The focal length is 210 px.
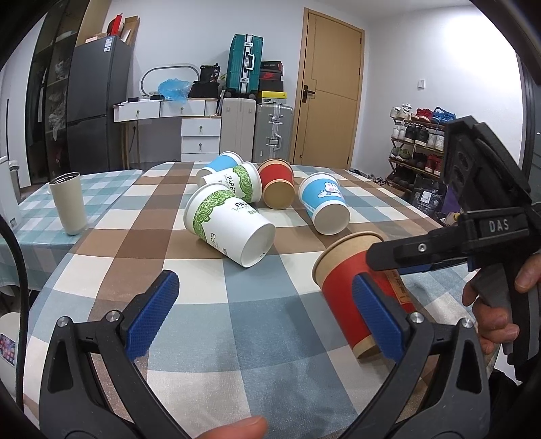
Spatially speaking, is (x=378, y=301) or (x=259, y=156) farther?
(x=259, y=156)

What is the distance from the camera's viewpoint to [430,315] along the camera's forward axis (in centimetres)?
17.7

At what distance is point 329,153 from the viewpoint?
2.958m

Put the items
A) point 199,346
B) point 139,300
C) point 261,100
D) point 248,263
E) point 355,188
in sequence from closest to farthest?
point 139,300 → point 199,346 → point 248,263 → point 355,188 → point 261,100

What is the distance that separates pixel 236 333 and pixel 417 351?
0.497 feet

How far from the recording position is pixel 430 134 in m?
1.515

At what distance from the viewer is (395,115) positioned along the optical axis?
6.290 ft

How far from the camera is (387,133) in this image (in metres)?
2.361

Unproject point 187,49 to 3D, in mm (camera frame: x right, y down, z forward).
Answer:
(-947, -1979, 1757)

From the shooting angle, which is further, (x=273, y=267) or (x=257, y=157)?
(x=257, y=157)

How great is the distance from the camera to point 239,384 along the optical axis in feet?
0.383

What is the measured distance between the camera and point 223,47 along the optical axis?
183.7cm

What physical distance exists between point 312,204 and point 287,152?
6.331 ft

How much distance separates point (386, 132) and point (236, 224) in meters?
2.967

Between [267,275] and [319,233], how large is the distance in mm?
133

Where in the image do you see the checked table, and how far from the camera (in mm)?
(203, 321), 168 mm

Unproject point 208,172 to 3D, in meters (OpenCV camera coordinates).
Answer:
(-0.118, -0.088, 0.402)

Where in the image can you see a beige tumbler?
(68, 203)

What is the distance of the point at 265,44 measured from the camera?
1990 millimetres
